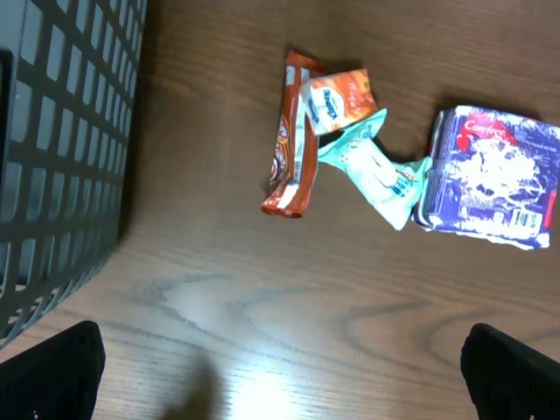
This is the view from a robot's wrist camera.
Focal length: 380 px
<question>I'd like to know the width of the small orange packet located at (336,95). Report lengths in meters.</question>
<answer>0.051 m</answer>
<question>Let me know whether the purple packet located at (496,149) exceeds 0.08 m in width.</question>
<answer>yes</answer>
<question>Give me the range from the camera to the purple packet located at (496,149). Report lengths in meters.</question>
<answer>0.363 m</answer>
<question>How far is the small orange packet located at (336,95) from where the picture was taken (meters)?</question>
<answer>0.365 m</answer>
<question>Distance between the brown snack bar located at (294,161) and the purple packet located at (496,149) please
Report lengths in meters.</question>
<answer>0.195 m</answer>
